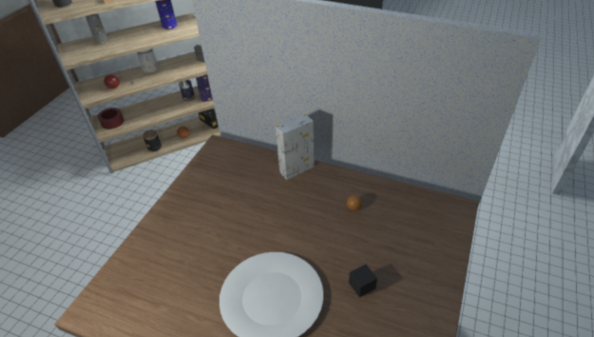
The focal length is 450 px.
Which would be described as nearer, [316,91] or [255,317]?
[255,317]

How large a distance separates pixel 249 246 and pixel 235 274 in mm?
94

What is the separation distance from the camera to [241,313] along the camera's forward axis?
97.0 centimetres

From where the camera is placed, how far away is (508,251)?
184.3cm

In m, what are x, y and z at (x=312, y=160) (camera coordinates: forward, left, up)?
(1.276, -0.044, 0.023)

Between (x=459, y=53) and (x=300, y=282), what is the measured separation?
62.4 centimetres

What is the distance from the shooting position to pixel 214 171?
1301 mm

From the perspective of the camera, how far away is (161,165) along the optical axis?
7.593 feet

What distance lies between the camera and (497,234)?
6.262ft

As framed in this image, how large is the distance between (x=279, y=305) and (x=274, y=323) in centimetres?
4.3

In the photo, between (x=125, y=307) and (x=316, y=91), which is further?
(x=316, y=91)

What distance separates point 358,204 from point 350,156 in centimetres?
22.2

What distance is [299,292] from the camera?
3.290ft

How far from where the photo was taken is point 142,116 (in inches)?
89.03

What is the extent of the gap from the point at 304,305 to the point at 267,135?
0.601m

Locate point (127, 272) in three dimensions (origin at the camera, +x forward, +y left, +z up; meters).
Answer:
(1.068, 0.397, -0.245)

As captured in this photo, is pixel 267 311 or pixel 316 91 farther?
pixel 316 91

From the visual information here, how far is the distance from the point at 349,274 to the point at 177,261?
0.413 meters

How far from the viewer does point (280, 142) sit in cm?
118.5

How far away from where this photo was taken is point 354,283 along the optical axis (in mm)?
988

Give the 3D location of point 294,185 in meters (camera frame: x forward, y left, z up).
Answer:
(1.250, 0.007, -0.046)
